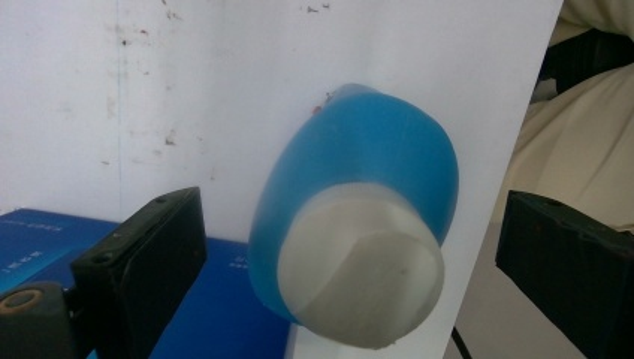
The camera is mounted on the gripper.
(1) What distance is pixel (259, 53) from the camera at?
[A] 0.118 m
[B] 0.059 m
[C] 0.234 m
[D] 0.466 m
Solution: [C] 0.234 m
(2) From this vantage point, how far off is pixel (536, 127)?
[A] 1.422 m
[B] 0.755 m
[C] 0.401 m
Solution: [C] 0.401 m
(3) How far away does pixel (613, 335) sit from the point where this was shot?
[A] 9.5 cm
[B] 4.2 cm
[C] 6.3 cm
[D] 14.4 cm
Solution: [C] 6.3 cm
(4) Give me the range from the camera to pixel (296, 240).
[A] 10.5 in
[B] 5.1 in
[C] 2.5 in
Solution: [C] 2.5 in
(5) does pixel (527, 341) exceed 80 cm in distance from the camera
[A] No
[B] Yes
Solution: [B] Yes
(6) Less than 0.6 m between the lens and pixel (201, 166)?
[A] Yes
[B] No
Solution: [A] Yes
